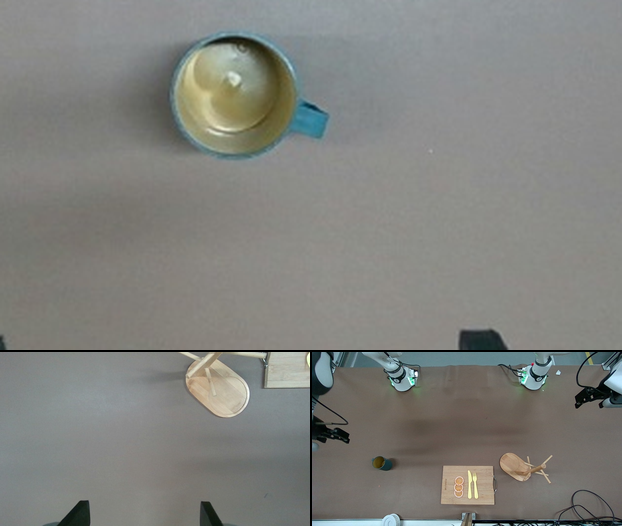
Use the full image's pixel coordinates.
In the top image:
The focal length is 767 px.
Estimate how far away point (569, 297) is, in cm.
61.2
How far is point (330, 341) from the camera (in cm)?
59.8
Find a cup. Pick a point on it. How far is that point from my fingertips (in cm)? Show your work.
Where the fingertips would meet: pixel (235, 346), depth ≈ 16.4 cm
Cup: pixel (235, 95), depth ≈ 57.8 cm
Ahead = object depth − fingertip depth = 57.8 − 16.4 = 41.4 cm
Right of the fingertips ≈ -2.6 cm
Down from the fingertips ≈ -3.9 cm
Distance = √(ahead² + right² + down²) = √(41.4² + (-2.6)² + (-3.9)²) = 41.7 cm
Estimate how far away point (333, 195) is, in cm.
59.2
